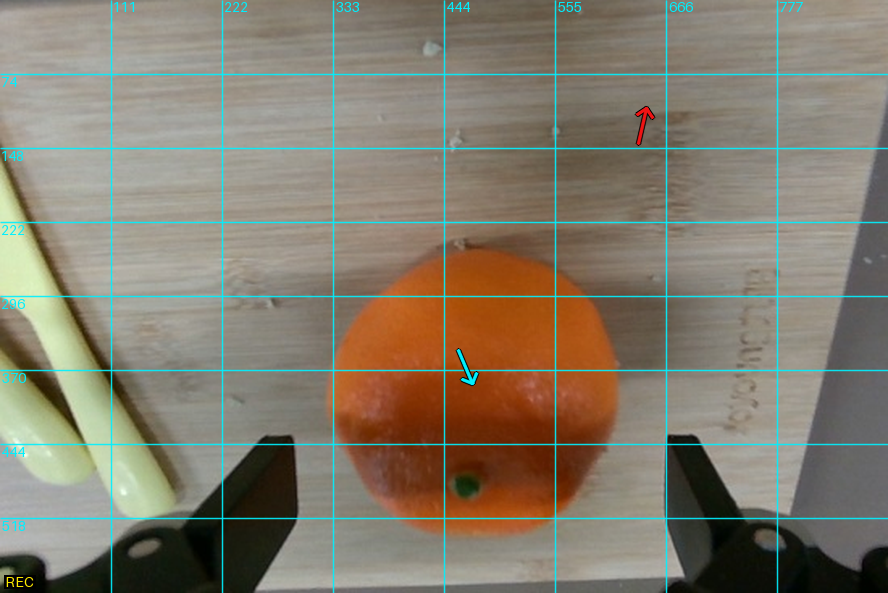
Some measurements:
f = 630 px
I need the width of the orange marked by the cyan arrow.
2.8 inches
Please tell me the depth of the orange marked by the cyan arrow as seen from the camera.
5.5 inches
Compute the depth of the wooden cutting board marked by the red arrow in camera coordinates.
6.3 inches
